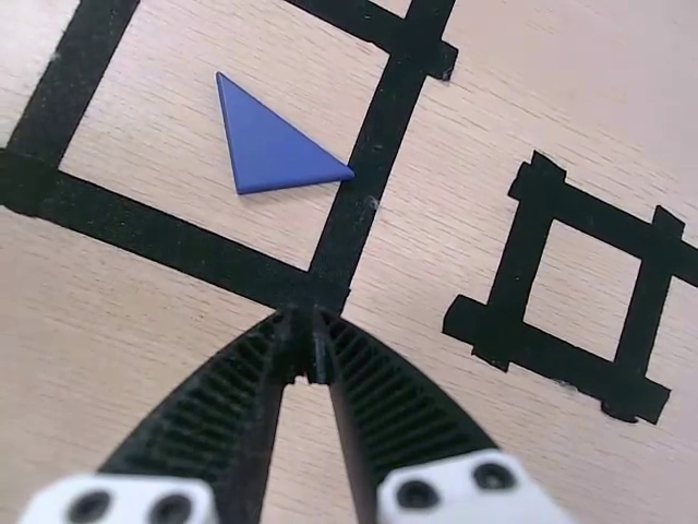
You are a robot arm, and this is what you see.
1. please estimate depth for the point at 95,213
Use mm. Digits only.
184
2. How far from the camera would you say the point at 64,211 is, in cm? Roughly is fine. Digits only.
18
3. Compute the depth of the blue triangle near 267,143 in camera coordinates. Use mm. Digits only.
193
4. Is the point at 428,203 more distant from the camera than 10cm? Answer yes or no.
yes
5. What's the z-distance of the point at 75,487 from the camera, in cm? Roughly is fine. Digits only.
8
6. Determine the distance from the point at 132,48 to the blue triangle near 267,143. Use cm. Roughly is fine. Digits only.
6
